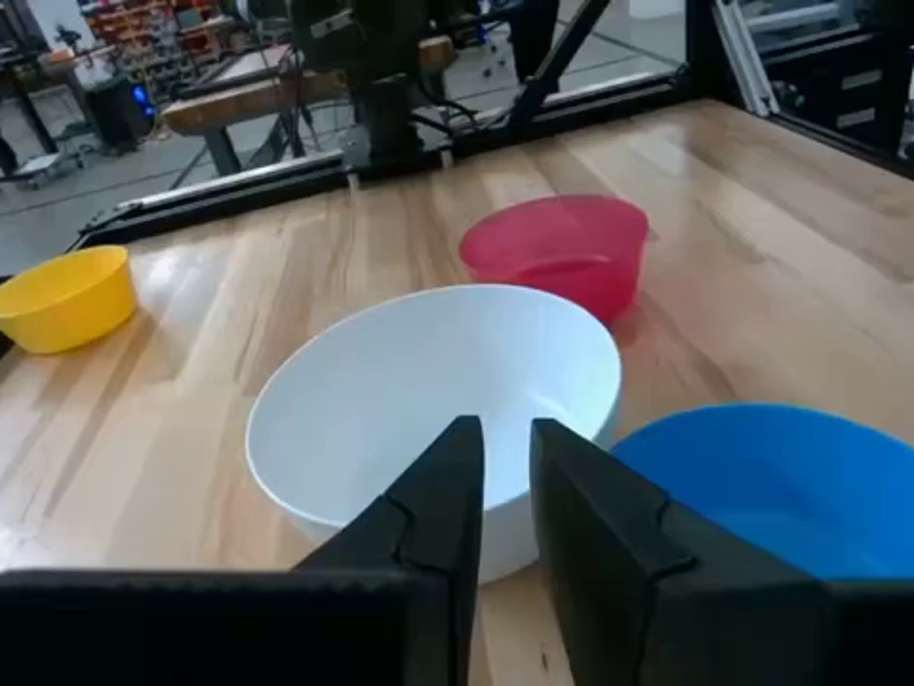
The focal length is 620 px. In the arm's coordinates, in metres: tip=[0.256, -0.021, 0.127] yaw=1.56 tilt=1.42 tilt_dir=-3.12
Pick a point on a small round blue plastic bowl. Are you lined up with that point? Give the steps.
Small round blue plastic bowl: at (793, 475)
Where the gripper would land if it went straight down: below the image
Offset right in the image ≈ 0.100 m
Offset up in the image ≈ 0.096 m
Image right, in the arm's axes = (cos(yaw), sin(yaw)) = (cos(1.56), sin(1.56)) = (0.011, 1.000)
Image up, in the arm's axes = (-sin(yaw), cos(yaw)) = (-1.000, 0.011)
Move = offset right * image right + offset up * image up = 0.100 * (0.011, 1.000) + 0.096 * (-1.000, 0.011) = (-0.095, 0.101) m
Target = tip + move = (0.256, -0.021) + (-0.095, 0.101) = (0.161, 0.080) m
Length of the move = sqrt((-0.095)^2 + 0.101^2) = 0.139 m
Lined up (within 0.02 m)? 0.139 >= 0.02, so no
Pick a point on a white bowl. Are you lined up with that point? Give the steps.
White bowl: at (496, 353)
Where the gripper would land if it went straight down: below the image
Offset right in the image ≈ -0.005 m
Offset up in the image ≈ 0.194 m
Image right, in the arm's axes = (cos(yaw), sin(yaw)) = (cos(1.56), sin(1.56)) = (0.011, 1.000)
Image up, in the arm's axes = (-sin(yaw), cos(yaw)) = (-1.000, 0.011)
Move = offset right * image right + offset up * image up = -0.005 * (0.011, 1.000) + 0.194 * (-1.000, 0.011) = (-0.194, -0.003) m
Target = tip + move = (0.256, -0.021) + (-0.194, -0.003) = (0.062, -0.024) m
Length of the move = sqrt((-0.194)^2 + (-0.003)^2) = 0.194 m
Lined up (within 0.02 m)? 0.194 >= 0.02, so no
